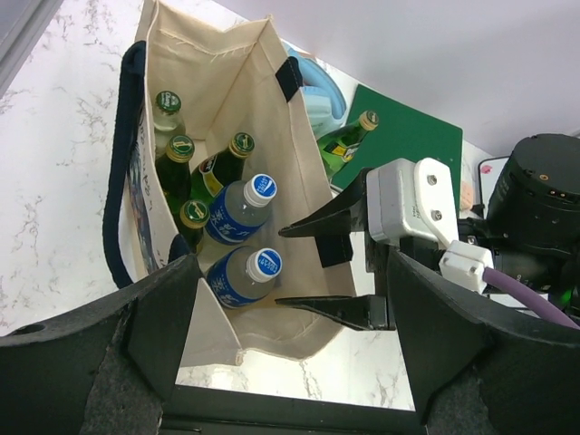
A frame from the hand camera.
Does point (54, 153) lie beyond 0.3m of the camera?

yes

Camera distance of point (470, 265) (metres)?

around 0.158m

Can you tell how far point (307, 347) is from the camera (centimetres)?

around 30.4cm

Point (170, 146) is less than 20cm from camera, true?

no

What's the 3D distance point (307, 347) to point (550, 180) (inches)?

around 8.5in

